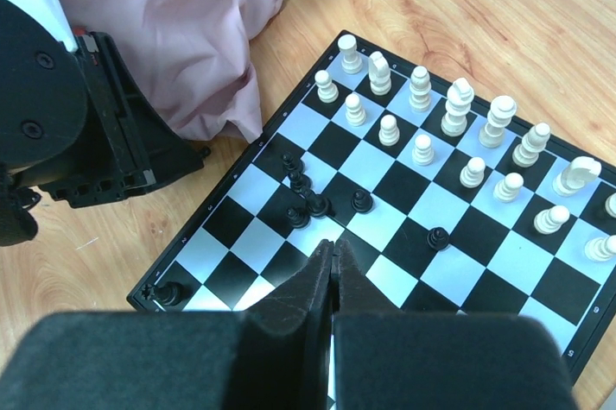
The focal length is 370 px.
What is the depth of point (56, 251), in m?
0.323
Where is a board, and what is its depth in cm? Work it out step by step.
Position in the image: (507, 269)
Edge pixels: (234, 164), (594, 348)
Apparent span = √((594 - 234)² + (348 - 164)²) = 404 px
Actual span ≈ 28.2 cm
Depth = focal length · actual span / apparent span = 370 · 28.2 / 404 = 25.8 cm
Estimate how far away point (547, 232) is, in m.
0.245
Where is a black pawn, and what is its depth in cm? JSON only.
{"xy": [438, 237], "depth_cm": 24.1}
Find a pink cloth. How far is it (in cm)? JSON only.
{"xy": [181, 34], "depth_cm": 26.6}
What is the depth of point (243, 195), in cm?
29.3
